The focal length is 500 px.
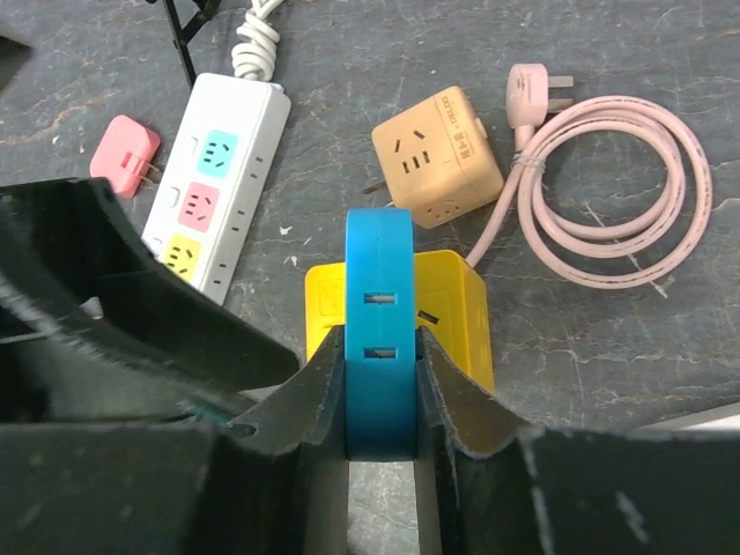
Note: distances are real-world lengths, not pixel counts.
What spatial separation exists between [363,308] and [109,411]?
0.090m

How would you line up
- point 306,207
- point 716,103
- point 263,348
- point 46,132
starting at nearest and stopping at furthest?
1. point 263,348
2. point 716,103
3. point 306,207
4. point 46,132

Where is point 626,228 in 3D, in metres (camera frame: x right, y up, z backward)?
(0.142, 0.027, -0.271)

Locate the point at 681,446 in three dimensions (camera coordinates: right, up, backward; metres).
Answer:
(0.021, -0.012, -0.033)

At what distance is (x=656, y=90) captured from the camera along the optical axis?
0.278 meters

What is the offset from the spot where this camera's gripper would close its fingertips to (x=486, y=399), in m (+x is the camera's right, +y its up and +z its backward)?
(0.017, -0.005, 0.058)

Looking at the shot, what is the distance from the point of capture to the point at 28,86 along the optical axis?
55.7 cm

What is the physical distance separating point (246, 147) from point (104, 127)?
0.698 ft

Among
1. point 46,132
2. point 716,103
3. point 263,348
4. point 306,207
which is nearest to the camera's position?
point 263,348

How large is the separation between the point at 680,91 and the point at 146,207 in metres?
0.412

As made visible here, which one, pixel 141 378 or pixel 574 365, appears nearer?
pixel 141 378

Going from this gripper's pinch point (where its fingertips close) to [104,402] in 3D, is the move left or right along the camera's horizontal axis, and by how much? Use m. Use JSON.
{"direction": "left", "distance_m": 0.083}

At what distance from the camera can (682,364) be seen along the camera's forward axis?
0.833ft

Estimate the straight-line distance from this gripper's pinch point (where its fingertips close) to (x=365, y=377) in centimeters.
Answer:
3.5

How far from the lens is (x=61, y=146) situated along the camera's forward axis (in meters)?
0.514

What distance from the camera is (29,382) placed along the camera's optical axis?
0.479 ft

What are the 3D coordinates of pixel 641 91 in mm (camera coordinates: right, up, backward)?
(157, 107, -281)

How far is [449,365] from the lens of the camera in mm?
111

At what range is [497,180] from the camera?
0.278 metres

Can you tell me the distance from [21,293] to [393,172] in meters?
0.191

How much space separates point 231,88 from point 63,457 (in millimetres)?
387

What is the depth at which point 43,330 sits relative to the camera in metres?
0.136

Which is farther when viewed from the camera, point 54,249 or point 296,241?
point 296,241

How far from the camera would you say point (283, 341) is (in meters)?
0.363

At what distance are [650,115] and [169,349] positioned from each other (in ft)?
0.910

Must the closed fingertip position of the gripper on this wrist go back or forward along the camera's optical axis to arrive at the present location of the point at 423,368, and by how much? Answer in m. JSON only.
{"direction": "back", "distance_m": 0.039}

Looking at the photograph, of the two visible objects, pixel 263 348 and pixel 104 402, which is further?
pixel 263 348
